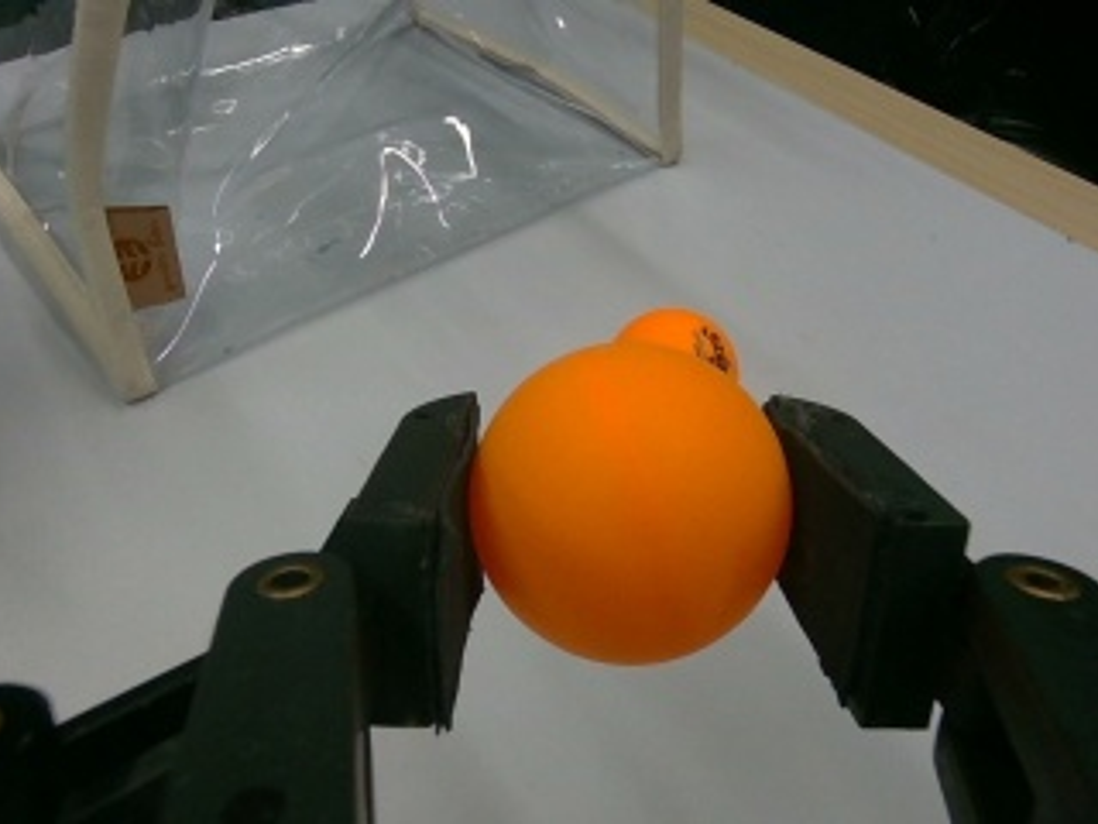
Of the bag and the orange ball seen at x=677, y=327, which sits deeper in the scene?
The bag
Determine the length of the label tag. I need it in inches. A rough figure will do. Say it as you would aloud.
One inch
